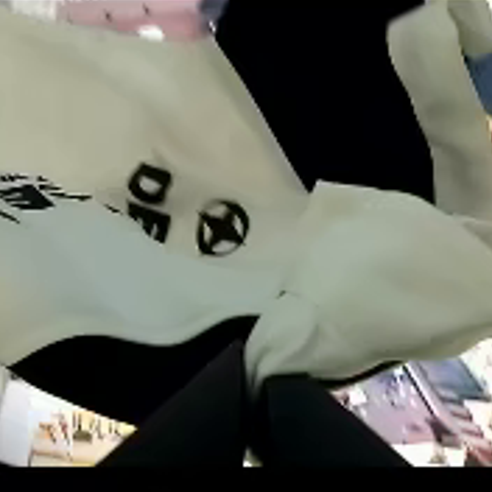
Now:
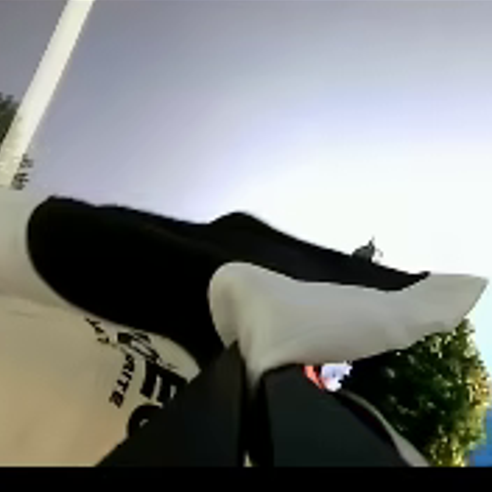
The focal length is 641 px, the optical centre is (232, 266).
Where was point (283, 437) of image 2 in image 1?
on the gripper
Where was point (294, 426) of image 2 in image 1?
on the gripper
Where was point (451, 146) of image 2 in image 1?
out of view
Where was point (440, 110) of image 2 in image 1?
out of view
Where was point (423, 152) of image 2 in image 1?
out of view
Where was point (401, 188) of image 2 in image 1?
out of view
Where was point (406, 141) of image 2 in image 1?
out of view
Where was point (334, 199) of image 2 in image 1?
out of view
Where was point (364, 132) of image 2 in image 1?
out of view
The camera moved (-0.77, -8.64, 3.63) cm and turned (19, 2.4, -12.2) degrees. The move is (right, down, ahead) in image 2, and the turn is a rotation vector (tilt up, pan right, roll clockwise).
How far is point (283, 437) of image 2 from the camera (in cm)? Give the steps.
Same point in image 1: it moves with the camera, so can't triangulate
Depth by eye ≈ 11.4 cm
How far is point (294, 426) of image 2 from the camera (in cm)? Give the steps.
Same point in image 1: it moves with the camera, so can't triangulate
Depth by eye ≈ 11.6 cm
